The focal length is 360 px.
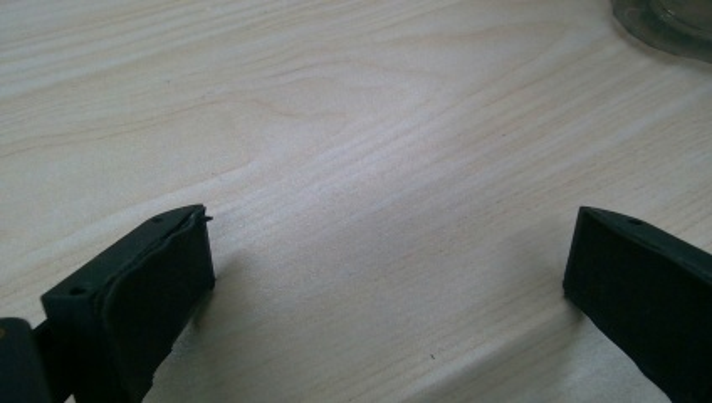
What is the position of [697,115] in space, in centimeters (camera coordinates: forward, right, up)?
(12.2, 11.6, 2.9)

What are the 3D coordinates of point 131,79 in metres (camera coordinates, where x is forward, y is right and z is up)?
(0.128, -0.079, 0.043)

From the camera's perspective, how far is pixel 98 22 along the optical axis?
0.463 feet

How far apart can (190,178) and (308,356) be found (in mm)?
63

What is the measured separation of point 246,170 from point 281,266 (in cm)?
3.3

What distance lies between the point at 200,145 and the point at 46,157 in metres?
0.05

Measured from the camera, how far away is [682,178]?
0.366ft

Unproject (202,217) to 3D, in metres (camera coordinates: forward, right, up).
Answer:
(0.083, -0.035, -0.004)

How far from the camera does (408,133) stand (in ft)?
0.39

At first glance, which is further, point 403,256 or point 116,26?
point 116,26

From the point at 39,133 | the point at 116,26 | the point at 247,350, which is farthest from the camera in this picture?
the point at 116,26

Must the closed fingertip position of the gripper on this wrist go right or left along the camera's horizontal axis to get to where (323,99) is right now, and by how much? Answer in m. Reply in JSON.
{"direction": "left", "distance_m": 0.021}

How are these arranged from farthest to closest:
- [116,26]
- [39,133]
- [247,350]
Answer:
[116,26] → [39,133] → [247,350]

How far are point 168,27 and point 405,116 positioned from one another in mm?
99

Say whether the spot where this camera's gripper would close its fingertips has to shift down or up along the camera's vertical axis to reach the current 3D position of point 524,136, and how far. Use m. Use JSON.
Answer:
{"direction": "up", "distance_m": 0.027}

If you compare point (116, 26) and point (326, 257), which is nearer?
point (326, 257)

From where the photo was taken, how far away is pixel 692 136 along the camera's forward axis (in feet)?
0.39

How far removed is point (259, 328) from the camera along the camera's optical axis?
92 mm

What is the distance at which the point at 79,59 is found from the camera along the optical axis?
13.3cm

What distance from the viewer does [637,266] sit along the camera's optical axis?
0.220 ft

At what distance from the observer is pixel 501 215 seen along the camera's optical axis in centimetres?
10.6

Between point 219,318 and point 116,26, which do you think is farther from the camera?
point 116,26

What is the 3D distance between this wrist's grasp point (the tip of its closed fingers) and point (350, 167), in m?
0.02

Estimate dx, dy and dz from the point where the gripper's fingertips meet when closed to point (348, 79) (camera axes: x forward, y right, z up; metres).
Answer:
(0.015, -0.013, 0.049)

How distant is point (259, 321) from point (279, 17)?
11.4cm

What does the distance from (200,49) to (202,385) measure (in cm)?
11.3

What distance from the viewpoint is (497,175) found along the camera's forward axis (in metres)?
0.11
